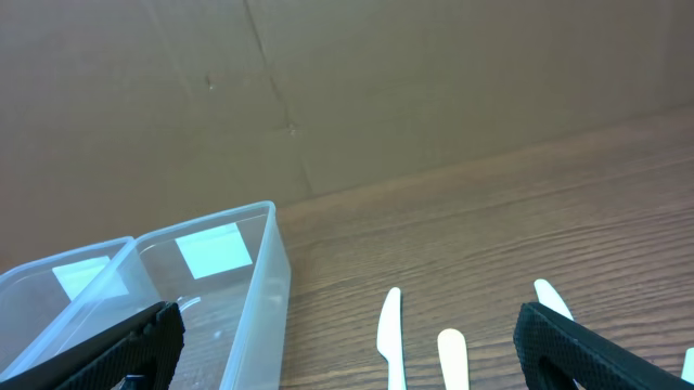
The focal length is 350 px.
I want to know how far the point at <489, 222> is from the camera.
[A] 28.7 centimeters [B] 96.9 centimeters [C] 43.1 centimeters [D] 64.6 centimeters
C

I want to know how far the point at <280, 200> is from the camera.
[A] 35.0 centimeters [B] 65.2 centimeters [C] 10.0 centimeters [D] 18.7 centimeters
B

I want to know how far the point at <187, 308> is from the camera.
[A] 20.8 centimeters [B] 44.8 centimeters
B

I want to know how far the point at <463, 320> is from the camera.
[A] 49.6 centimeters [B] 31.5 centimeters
B

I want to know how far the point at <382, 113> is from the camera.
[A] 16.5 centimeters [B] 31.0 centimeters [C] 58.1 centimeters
C

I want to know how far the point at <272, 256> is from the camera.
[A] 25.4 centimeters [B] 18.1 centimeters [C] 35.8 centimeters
C

